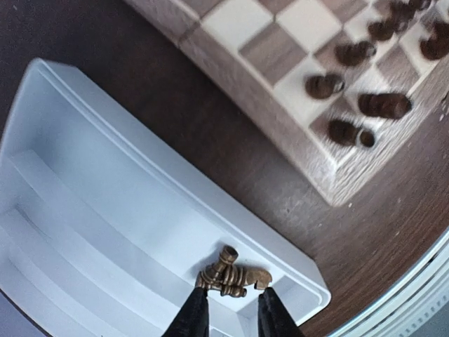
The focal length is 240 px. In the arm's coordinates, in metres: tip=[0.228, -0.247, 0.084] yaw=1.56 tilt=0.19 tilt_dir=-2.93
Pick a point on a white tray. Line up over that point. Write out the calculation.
White tray: pixel (113, 224)
Going straight down, the gripper lands at: (236, 247)
Offset right in the picture ≈ -0.103 m
Offset up in the picture ≈ -0.008 m (measured parallel to the ground, though from here the point appears above the landing spot)
Picture right, in the arm's axes = (cos(yaw), sin(yaw)) = (cos(1.56), sin(1.56)) = (0.011, 1.000)
Picture up, in the arm's axes = (-sin(yaw), cos(yaw)) = (-1.000, 0.011)
Move = offset right × picture right + offset up × picture up = -0.103 × (0.011, 1.000) + (-0.008) × (-1.000, 0.011) = (0.007, -0.103) m
Target = tip + move = (0.228, -0.247) + (0.007, -0.103) = (0.235, -0.350) m
Length of the move = √(0.007² + (-0.103)²) = 0.103 m
Lined up to begin with (within 0.02 m)? 0.103 ≥ 0.02, so no
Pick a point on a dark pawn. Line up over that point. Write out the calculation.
Dark pawn: pixel (320, 87)
Going straight down, the gripper lands at: (236, 247)
Offset right in the picture ≈ 0.043 m
Offset up in the picture ≈ 0.090 m
Picture right, in the arm's axes = (cos(yaw), sin(yaw)) = (cos(1.56), sin(1.56)) = (0.011, 1.000)
Picture up, in the arm's axes = (-sin(yaw), cos(yaw)) = (-1.000, 0.011)
Move = offset right × picture right + offset up × picture up = 0.043 × (0.011, 1.000) + 0.090 × (-1.000, 0.011) = (-0.090, 0.044) m
Target = tip + move = (0.228, -0.247) + (-0.090, 0.044) = (0.138, -0.203) m
Length of the move = √((-0.090)² + 0.044²) = 0.100 m
Lined up to begin with (within 0.02 m)? 0.100 ≥ 0.02, so no
